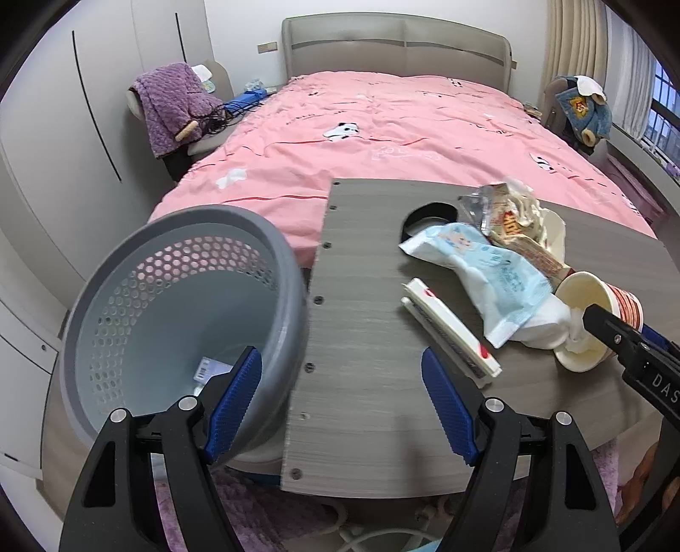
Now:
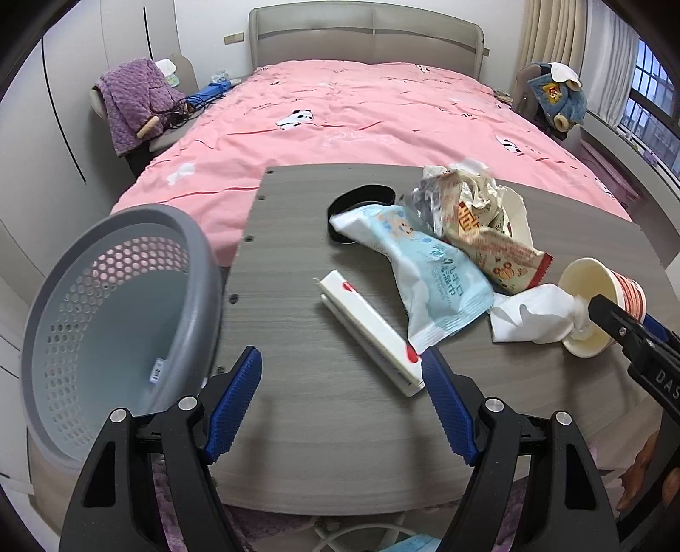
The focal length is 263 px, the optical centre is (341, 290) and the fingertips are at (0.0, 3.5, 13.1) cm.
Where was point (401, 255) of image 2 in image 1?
[467, 266]
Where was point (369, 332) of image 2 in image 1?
[452, 331]
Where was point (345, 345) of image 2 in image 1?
[425, 343]
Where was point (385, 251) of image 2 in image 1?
[451, 265]
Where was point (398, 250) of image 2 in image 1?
[464, 262]
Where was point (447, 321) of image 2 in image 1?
[515, 315]
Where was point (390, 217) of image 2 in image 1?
[451, 233]
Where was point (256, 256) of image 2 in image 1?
[334, 261]
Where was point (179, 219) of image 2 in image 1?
[256, 221]
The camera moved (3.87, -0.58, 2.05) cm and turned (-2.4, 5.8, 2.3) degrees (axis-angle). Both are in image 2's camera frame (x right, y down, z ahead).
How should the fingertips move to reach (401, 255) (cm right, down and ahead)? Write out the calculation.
In image 1: (467, 266)
Lens distortion: too large to triangulate
Estimated depth ≈ 15.3 cm
Right of the camera = (x − centre x) × depth ÷ focal length = (401 − 341) × 15.3 ÷ 263 = 3.5 cm
Down from the camera = (y − centre y) × depth ÷ focal length = (255 − 290) × 15.3 ÷ 263 = -2.0 cm
From the fingertips = (right, down, depth) − fingertips = (3.5, -2.0, 15.3) − (0.0, 3.5, 13.1) = (3.5, -5.5, 2.2) cm
Between the fingers? no
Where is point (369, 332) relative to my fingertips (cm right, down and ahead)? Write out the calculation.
In image 1: (452, 331)
Lens distortion: too large to triangulate
Estimated depth ≈ 14.3 cm
Right of the camera = (x − centre x) × depth ÷ focal length = (369 − 341) × 14.3 ÷ 263 = 1.5 cm
Down from the camera = (y − centre y) × depth ÷ focal length = (332 − 290) × 14.3 ÷ 263 = 2.3 cm
From the fingertips = (right, down, depth) − fingertips = (1.5, 2.3, 14.3) − (0.0, 3.5, 13.1) = (1.5, -1.2, 1.2) cm
Between the fingers? maybe
